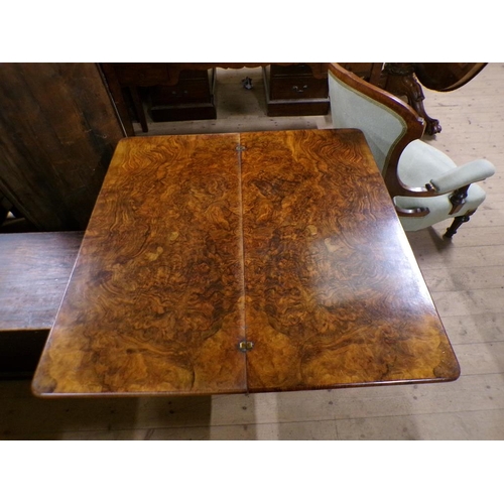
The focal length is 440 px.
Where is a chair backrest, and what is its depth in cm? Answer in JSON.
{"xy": [374, 118], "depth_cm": 163.4}
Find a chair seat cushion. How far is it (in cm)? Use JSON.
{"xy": [419, 175], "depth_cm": 197.2}
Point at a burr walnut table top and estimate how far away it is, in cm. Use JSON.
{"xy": [244, 275], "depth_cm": 132.9}
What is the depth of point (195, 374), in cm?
118.3
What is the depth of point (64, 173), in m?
1.838
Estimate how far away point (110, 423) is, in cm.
179.2
